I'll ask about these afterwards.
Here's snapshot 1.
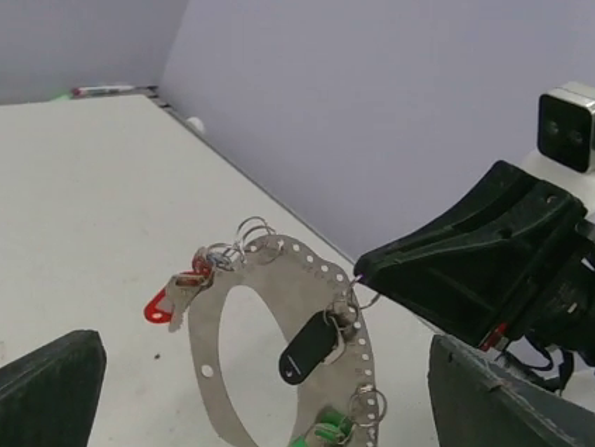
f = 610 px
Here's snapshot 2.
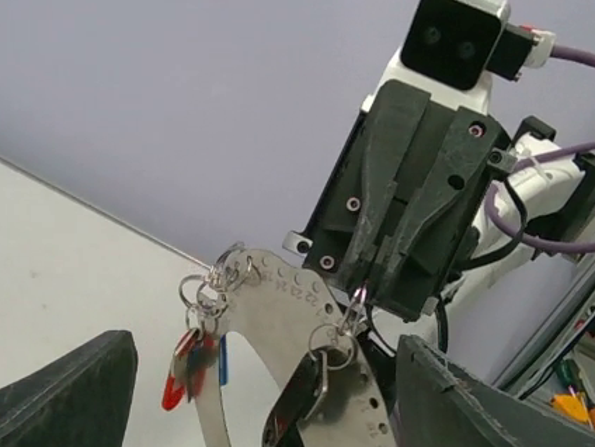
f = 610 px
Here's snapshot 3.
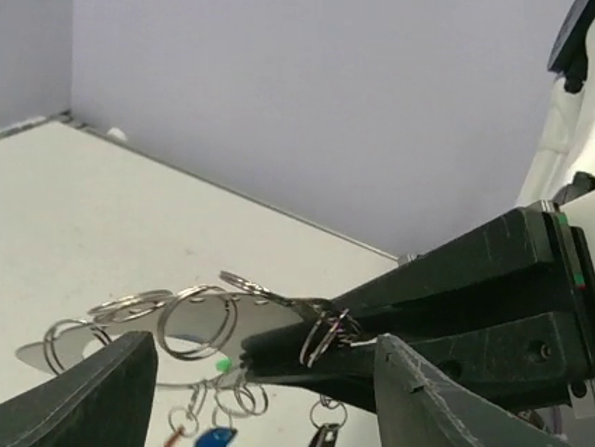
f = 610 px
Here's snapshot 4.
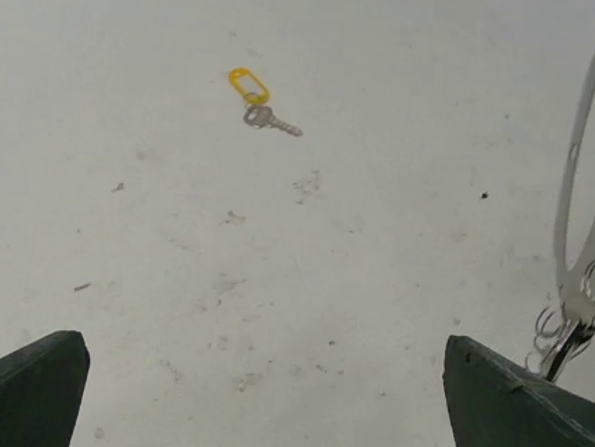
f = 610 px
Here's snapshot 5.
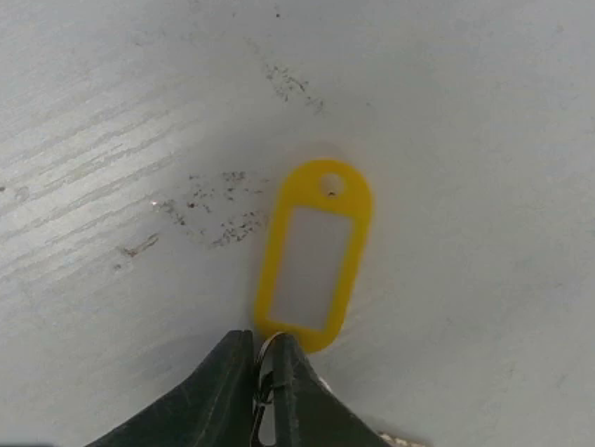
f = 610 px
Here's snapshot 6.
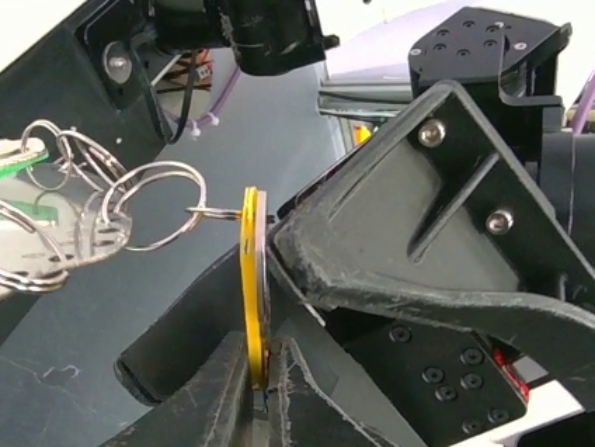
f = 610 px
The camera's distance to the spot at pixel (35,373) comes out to 0.429 m.
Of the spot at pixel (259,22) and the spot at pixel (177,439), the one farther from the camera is the spot at pixel (259,22).
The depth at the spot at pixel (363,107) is 0.837 m.
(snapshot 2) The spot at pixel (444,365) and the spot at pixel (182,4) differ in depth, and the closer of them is the spot at pixel (444,365).
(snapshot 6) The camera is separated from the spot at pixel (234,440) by 0.095 m.
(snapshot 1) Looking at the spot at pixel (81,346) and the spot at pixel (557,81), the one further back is the spot at pixel (557,81).
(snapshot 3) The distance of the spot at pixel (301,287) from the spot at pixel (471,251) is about 0.552 m.
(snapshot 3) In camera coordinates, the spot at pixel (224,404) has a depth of 0.569 m.
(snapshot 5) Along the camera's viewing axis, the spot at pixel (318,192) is 0.146 m out.
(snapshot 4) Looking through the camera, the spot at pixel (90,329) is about 0.418 m away.
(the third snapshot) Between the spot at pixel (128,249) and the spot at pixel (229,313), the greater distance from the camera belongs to the spot at pixel (128,249).
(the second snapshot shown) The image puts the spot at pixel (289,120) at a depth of 0.832 m.
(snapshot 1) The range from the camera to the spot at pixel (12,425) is 0.098 m.
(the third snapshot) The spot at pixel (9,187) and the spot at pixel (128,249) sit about 0.208 m from each other.
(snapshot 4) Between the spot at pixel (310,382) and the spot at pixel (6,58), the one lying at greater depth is the spot at pixel (6,58).
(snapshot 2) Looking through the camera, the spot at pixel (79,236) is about 0.779 m away.
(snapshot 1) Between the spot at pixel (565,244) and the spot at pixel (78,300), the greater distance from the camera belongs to the spot at pixel (78,300).
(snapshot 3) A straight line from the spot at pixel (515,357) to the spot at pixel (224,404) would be 0.412 m long.
